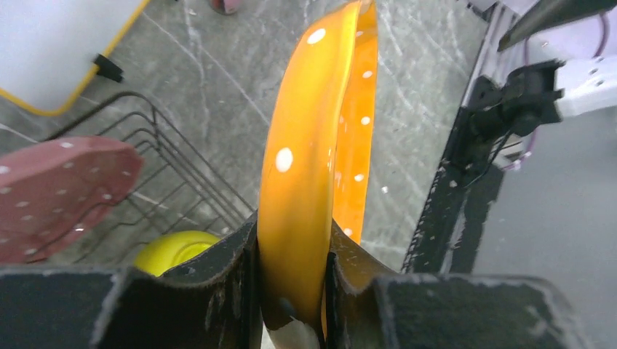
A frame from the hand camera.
From where the picture was taken, the surface at 257,265 is about 100 mm away.
The depth of the surface at 165,129 is 411 mm.
The surface at 133,115 sits deeper in the scene than the surface at 291,84, by 303 mm.
